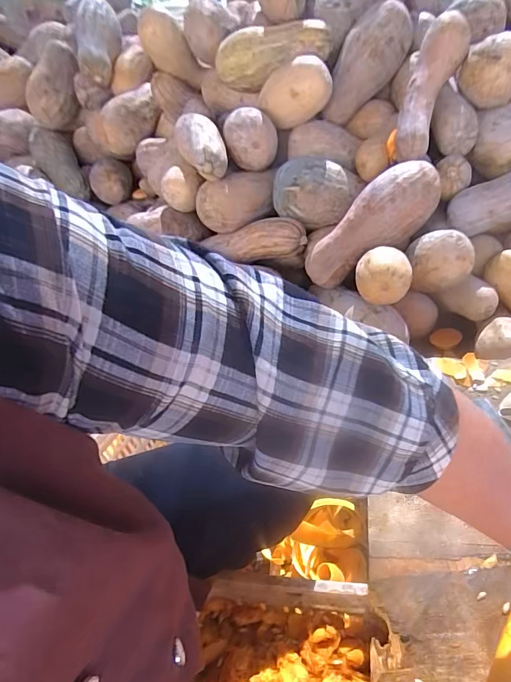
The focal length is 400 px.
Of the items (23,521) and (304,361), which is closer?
(23,521)

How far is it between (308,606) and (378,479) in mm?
356

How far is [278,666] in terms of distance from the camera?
0.41 meters

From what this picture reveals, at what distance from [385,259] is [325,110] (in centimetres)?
63.5

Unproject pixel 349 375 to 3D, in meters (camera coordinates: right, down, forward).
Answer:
(0.056, 0.023, 0.224)

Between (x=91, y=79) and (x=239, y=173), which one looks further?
(x=91, y=79)

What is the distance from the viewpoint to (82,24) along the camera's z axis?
187.9 cm

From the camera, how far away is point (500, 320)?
1.06 meters

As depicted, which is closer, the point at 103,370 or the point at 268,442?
the point at 103,370

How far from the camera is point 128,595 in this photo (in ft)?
0.62

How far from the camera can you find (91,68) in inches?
72.07

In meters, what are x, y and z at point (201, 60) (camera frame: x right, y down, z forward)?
(-0.133, -0.868, 1.642)

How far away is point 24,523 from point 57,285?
0.08 meters

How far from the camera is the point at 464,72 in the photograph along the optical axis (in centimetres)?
129.5

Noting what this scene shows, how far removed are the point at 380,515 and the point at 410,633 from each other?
0.15m

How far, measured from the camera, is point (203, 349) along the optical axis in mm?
189

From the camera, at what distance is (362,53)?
1.39 m

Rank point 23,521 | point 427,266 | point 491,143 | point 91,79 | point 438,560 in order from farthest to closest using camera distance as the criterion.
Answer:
point 91,79 > point 491,143 > point 427,266 > point 438,560 > point 23,521

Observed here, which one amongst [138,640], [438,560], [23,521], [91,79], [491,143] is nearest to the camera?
[23,521]

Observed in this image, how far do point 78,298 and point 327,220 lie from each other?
1.28m

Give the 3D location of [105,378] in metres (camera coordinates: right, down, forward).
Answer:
(-0.057, 0.019, 0.174)

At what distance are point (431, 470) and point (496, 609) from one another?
1.000 feet

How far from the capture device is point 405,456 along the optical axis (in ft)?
0.74
